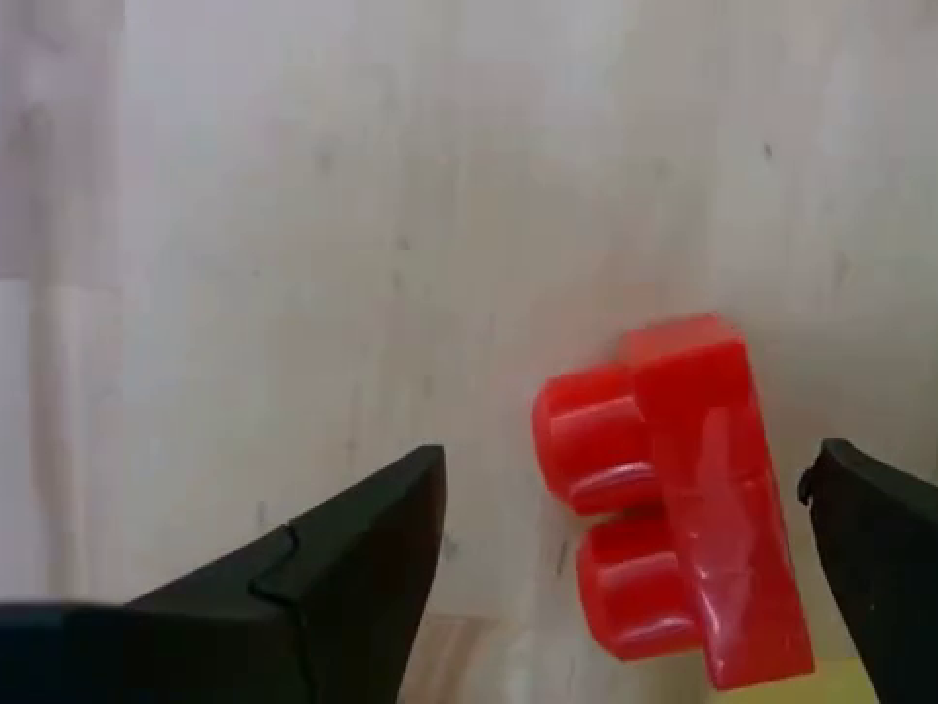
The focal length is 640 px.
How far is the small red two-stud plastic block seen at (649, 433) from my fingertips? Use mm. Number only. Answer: 9
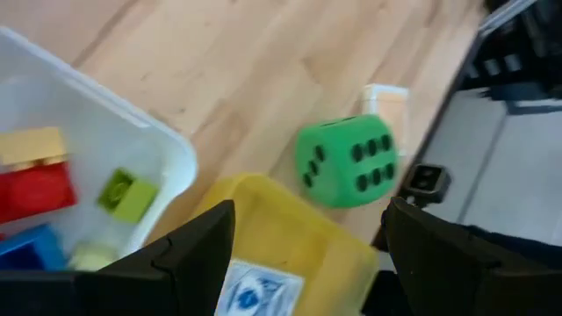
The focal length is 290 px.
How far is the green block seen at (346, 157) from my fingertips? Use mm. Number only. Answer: 151
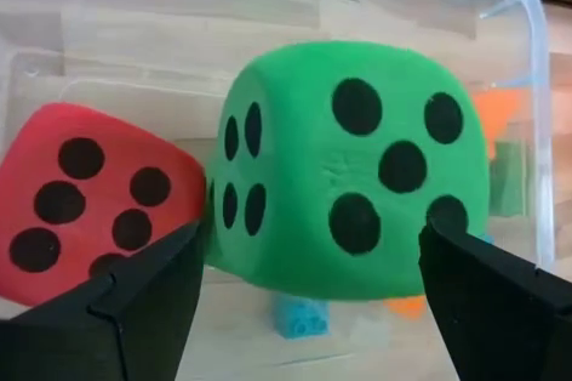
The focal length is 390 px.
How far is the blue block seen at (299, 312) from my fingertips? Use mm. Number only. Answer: 167
